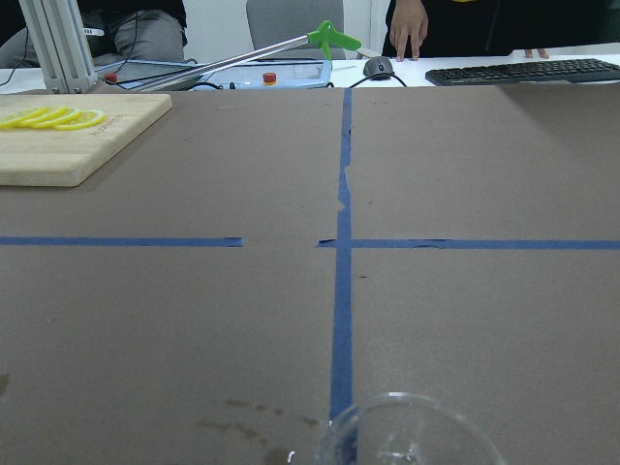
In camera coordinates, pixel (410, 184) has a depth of 38.4 centimeters.
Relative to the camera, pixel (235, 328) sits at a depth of 24.5 centimeters.
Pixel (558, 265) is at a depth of 28.2 centimeters.
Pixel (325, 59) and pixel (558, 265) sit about 98.9 centimeters from each other.
